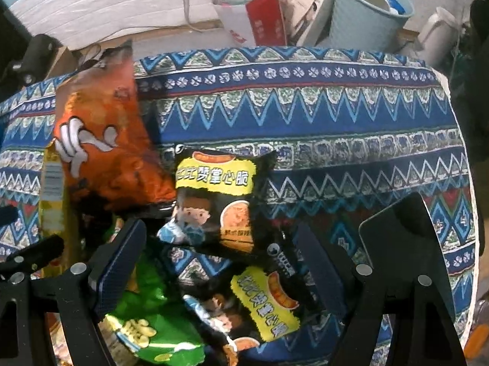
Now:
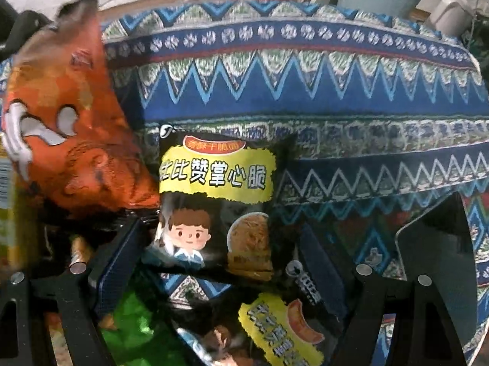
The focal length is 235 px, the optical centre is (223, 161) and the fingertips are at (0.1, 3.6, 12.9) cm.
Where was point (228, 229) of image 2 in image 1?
[221, 211]
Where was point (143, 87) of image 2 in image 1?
[160, 116]
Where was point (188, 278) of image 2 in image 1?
[193, 261]
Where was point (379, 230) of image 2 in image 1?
[345, 224]
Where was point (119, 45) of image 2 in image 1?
[141, 82]
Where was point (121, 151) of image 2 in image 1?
[149, 161]
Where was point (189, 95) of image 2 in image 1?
[196, 123]
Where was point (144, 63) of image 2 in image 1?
[161, 98]
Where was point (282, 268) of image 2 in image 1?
[264, 249]
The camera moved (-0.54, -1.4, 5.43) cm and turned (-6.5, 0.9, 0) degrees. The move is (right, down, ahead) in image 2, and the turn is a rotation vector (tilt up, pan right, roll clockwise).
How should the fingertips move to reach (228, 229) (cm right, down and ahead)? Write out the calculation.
Match in image 1: (221, 211)
Lens distortion: small
With the camera's turn undone = (221, 211) rotated by (6.5, -0.9, 0) degrees = (217, 184)
Shift in y = 184 - 229 = -45 px
Pixels from centre = 184 - 161 = 23 px
Depth = (focal length * move down - pixels from centre * move ahead) / shift = (235 * (-1.4) - 23 * 5.43) / (-45) = (-329 - 124.89) / (-45) = -453.89 / (-45) = 10.1 cm
Right of the camera = (x - centre x) * depth / focal length = (228 - 223) * 10.1 / 235 = 0.2 cm
Down from the camera = (y - centre y) * depth / focal length = (229 - 161) * 10.1 / 235 = 2.9 cm
Offset = (right, down, depth) - fingertips = (0.2, 2.9, 10.1) - (0.1, 3.6, 12.9) = (0.1, -0.7, -2.8) cm
Is that point where the fingertips would close? maybe
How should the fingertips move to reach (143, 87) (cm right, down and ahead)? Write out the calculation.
Match in image 1: (160, 116)
Lens distortion: too large to triangulate
Estimated depth ~ 16.5 cm
Right of the camera ~ -6.1 cm
Down from the camera ~ -5.6 cm
Offset = (right, down, depth) - fingertips = (-6.1, -5.6, 16.5) - (0.1, 3.6, 12.9) = (-6.2, -9.2, 3.6) cm
Is that point where the fingertips would close? no
